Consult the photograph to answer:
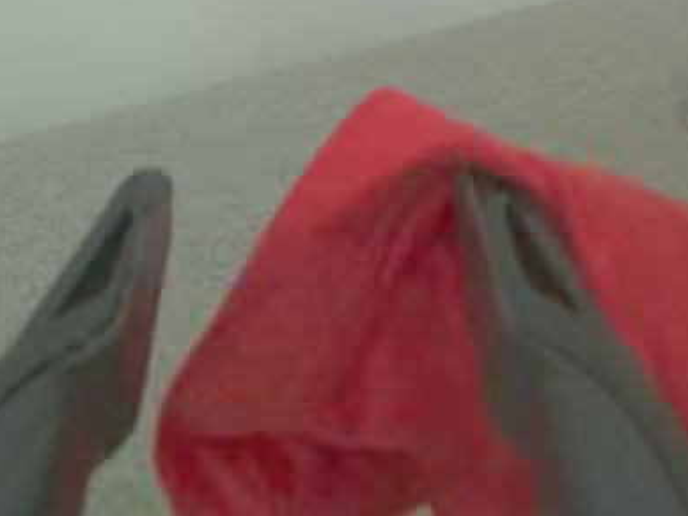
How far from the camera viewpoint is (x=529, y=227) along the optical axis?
0.099m

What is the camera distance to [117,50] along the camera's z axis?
489mm

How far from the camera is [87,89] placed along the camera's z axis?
49.9 centimetres

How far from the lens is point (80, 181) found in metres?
0.303

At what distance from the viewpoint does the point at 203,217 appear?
0.906ft

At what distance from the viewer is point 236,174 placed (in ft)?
0.971

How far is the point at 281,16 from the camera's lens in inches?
20.02

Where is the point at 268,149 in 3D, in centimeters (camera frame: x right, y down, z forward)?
(-2.7, -3.9, 30.9)

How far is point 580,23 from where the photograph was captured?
381 mm

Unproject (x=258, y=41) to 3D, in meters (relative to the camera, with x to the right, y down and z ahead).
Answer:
(-0.052, -0.132, 0.514)

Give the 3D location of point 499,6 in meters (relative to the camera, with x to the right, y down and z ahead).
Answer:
(0.101, -0.164, 0.549)

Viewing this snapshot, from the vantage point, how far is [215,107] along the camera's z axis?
1.121ft
